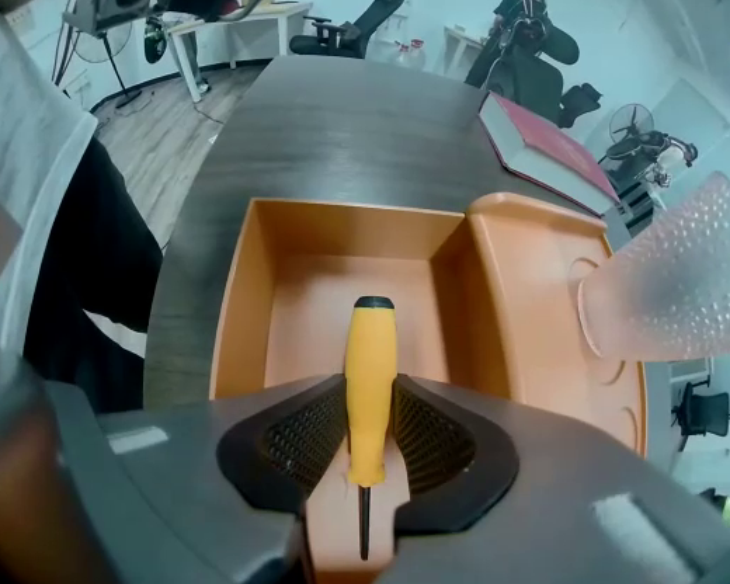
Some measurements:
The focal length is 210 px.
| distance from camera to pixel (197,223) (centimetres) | 14 |
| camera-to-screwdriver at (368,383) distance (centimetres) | 11 |
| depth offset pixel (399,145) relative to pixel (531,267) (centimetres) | 11 |
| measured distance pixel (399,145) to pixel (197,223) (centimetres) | 21 |
